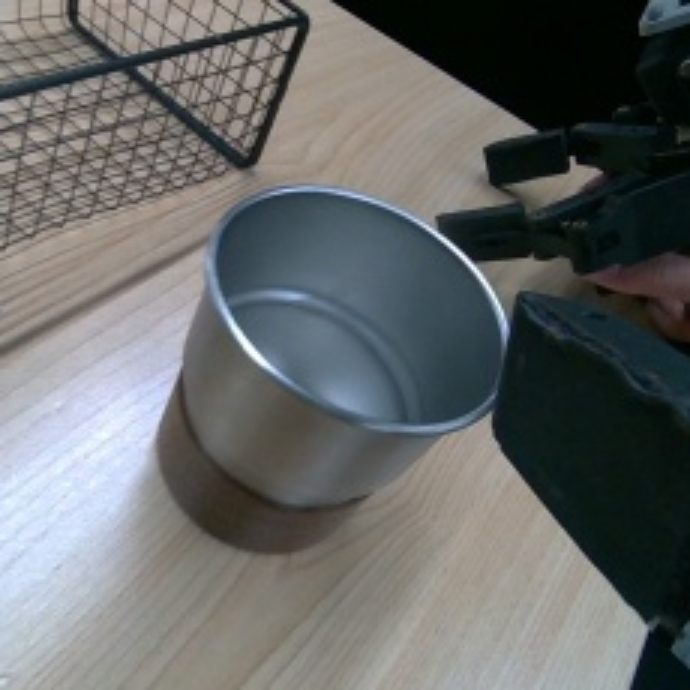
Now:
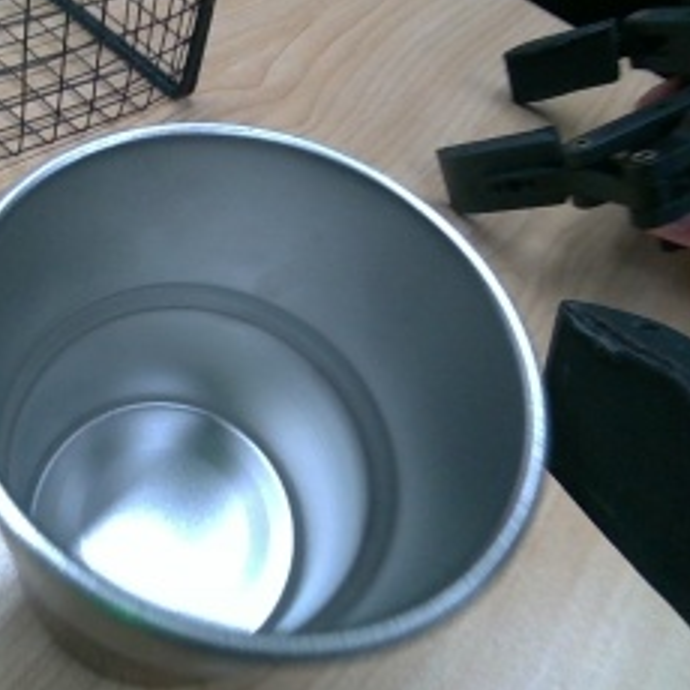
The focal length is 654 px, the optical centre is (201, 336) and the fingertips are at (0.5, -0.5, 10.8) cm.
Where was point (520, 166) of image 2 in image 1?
[496, 229]
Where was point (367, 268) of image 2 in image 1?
[411, 274]
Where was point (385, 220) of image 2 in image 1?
[424, 244]
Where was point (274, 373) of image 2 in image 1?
[342, 348]
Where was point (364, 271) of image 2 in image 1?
[409, 276]
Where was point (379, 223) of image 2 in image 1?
[420, 246]
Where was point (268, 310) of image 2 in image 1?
[337, 306]
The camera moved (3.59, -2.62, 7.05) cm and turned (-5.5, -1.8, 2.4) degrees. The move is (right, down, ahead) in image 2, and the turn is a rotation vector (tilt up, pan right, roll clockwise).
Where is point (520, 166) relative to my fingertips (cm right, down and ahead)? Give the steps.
Match in image 1: (496, 229)
Lens distortion: small
With the camera's turn undone = (496, 229) rotated by (5.5, 1.8, -2.4) degrees = (522, 148)
Parallax in y = 148 - 166 = -18 px
Pixels from centre = 148 - 336 = -188 px
Depth = (focal length * move down - pixels from centre * move ahead) / parallax = (654 * (-2.62) - (-188) * 7.05) / (-18) = (-1713.48 - (-1325.4)) / (-18) = -388.08 / (-18) = 21.6 cm
Right of the camera = (x - centre x) * depth / focal length = (520 - 201) * 21.6 / 654 = 10.5 cm
Down from the camera = (y - centre y) * depth / focal length = (166 - 336) * 21.6 / 654 = -5.6 cm
Offset = (right, down, depth) - fingertips = (10.5, -5.6, 21.6) - (0.5, -0.5, 10.8) = (10.0, -5.1, 10.8) cm
Would closing now pinch that exact spot? no
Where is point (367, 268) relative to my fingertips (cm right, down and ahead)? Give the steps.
Match in image 1: (411, 274)
Lens distortion: small
With the camera's turn undone = (411, 274) rotated by (5.5, 1.8, -2.4) degrees = (433, 199)
Parallax in y = 199 - 268 = -69 px
Pixels from centre = 199 - 336 = -137 px
Depth = (focal length * move down - pixels from centre * move ahead) / parallax = (654 * (-2.62) - (-137) * 7.05) / (-69) = (-1713.48 - (-965.85)) / (-69) = -747.63 / (-69) = 10.8 cm
Right of the camera = (x - centre x) * depth / focal length = (367 - 201) * 10.8 / 654 = 2.7 cm
Down from the camera = (y - centre y) * depth / focal length = (268 - 336) * 10.8 / 654 = -1.1 cm
Offset = (right, down, depth) - fingertips = (2.7, -1.1, 10.8) - (0.5, -0.5, 10.8) = (2.2, -0.6, 0.0) cm
Would closing now pinch that exact spot? maybe
